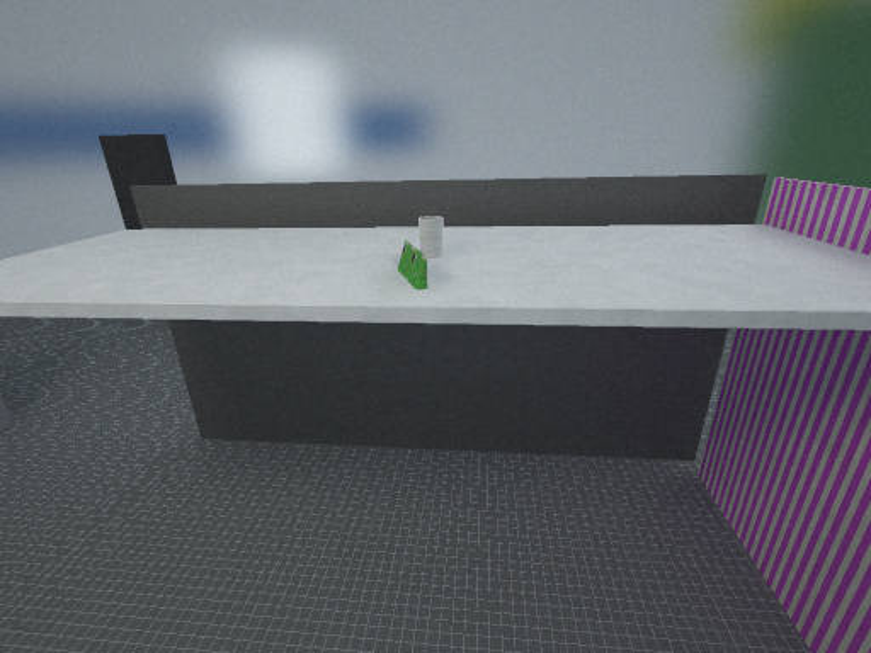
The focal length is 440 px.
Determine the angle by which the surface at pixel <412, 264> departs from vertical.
Approximately 19°.
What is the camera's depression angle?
Approximately 23°.
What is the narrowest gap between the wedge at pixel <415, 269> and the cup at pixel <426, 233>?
Approximately 0.089 metres.
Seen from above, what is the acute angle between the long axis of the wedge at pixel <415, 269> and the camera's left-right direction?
Approximately 72°.
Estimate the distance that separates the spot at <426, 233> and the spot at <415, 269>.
Approximately 0.190 metres.
